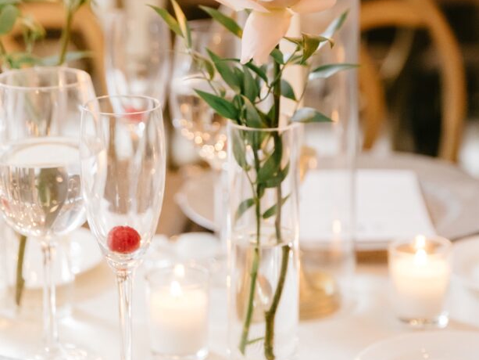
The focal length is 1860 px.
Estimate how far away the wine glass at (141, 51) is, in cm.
169.2
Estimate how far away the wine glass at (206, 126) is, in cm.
162.6
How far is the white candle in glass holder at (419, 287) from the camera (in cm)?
150.7
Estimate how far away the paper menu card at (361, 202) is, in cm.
169.9
